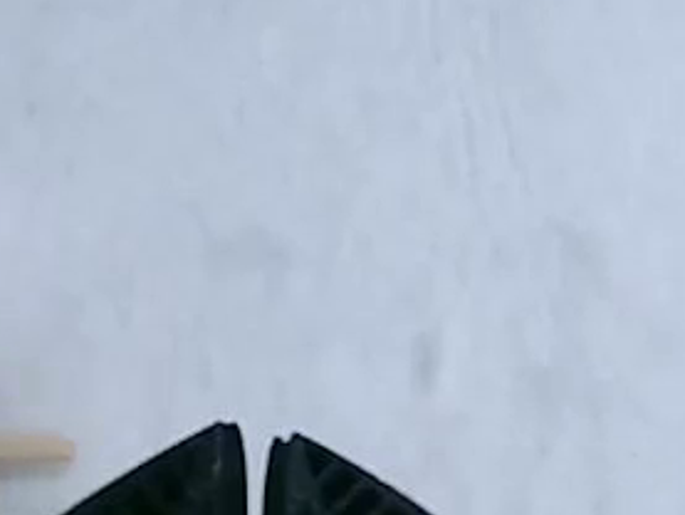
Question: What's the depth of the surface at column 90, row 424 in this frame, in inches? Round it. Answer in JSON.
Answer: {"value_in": 9}

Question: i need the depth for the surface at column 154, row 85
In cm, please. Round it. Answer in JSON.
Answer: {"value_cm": 25}

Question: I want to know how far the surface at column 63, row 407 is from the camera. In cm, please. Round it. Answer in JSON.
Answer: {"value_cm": 23}

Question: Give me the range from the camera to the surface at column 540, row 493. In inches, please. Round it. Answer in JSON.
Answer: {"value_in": 9}

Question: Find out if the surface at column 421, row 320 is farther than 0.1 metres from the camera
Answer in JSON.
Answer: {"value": true}

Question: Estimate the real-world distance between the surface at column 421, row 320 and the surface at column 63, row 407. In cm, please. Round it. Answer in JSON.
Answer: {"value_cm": 8}

